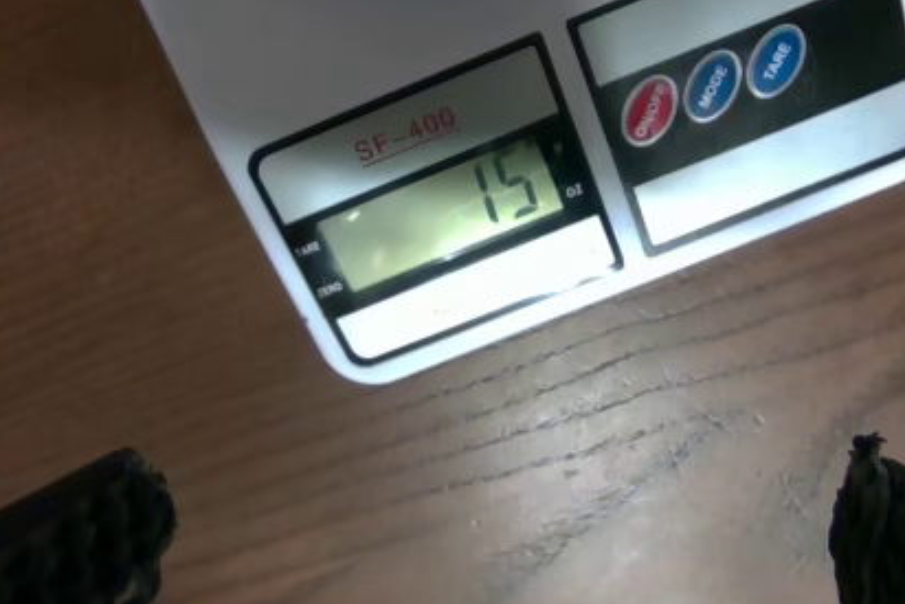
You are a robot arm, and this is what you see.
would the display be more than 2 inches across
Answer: No
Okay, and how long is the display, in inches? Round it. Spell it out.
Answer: Two inches
